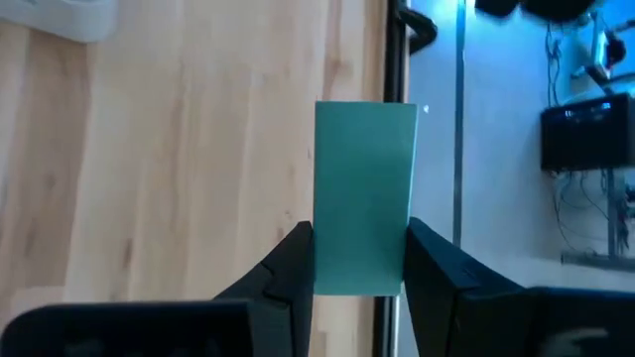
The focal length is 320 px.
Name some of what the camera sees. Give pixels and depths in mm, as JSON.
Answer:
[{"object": "teal bar block", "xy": [364, 188], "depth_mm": 93}]

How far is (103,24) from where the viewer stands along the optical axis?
24.3 centimetres

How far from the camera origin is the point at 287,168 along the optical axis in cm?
36.0

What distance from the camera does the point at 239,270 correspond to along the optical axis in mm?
327

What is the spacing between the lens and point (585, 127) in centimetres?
219.8

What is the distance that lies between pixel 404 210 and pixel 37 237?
29.0 centimetres

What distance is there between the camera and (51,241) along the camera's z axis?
0.25 m

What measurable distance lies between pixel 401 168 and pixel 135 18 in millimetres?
309

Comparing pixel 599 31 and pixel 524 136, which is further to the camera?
pixel 599 31

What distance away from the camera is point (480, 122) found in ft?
6.63

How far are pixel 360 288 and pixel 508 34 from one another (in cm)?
271.7

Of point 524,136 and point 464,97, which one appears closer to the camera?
point 464,97

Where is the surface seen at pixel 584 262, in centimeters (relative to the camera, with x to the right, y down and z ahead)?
(204.8, 65.8, 250.0)

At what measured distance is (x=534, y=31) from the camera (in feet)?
8.02

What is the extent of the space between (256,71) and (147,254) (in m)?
0.21

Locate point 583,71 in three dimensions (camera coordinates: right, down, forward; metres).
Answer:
(2.244, -0.921, 2.750)

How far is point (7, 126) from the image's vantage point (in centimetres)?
24.0

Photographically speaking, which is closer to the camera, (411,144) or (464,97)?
(411,144)
